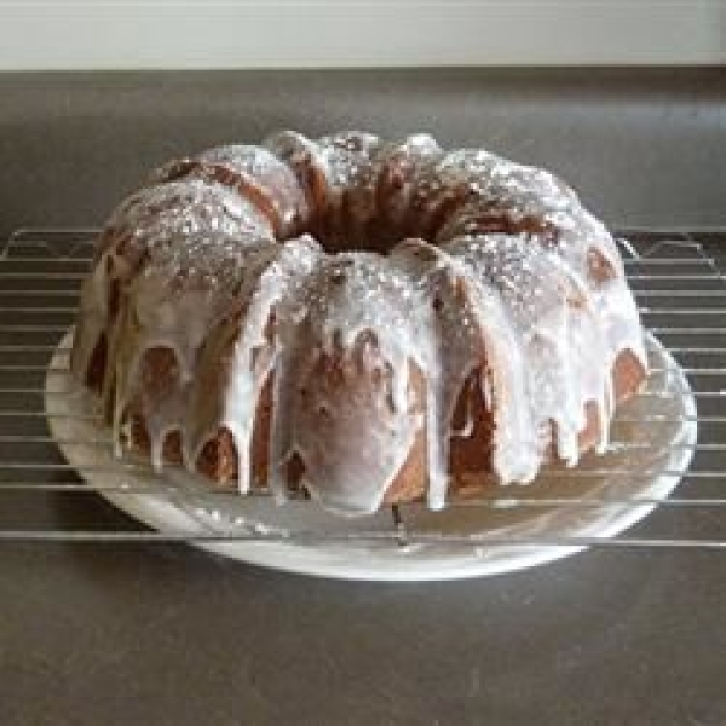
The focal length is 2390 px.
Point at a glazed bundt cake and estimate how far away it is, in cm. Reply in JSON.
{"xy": [357, 321], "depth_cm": 102.3}
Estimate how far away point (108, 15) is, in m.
1.337
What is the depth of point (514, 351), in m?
1.042
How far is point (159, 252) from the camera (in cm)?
108.5
